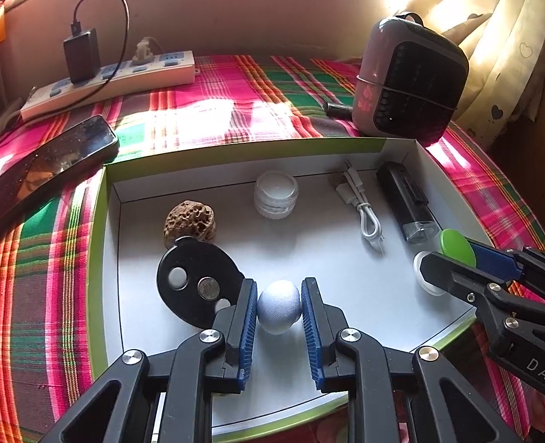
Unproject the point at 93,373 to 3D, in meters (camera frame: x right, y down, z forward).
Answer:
(-0.065, 0.055, 0.064)

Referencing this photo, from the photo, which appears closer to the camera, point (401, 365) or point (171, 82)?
point (401, 365)

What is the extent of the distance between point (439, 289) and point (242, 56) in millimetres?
416

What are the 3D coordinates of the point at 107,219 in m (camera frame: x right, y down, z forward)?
(-0.092, -0.001, 0.123)

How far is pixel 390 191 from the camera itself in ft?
0.591

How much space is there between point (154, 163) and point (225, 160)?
45 millimetres

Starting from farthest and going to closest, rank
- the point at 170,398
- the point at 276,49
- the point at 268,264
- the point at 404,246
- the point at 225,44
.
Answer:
the point at 276,49
the point at 225,44
the point at 404,246
the point at 268,264
the point at 170,398

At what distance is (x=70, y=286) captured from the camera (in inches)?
4.52

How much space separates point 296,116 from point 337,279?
0.174 m

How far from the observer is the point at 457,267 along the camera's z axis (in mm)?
108

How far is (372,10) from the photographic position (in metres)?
0.370

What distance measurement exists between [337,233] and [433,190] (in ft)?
0.323

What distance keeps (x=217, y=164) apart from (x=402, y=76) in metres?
0.178

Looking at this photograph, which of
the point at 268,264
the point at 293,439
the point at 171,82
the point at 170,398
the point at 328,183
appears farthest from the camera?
the point at 171,82

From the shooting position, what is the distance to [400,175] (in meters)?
0.179

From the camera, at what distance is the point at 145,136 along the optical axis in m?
0.198

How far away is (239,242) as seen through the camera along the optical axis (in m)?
0.148

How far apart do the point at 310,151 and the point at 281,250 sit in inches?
2.83

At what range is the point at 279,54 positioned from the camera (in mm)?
419

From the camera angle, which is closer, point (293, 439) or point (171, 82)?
point (293, 439)

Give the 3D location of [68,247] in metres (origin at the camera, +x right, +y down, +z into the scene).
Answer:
(-0.133, 0.017, 0.128)

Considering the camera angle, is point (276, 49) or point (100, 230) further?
point (276, 49)

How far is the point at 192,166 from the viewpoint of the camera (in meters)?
0.150
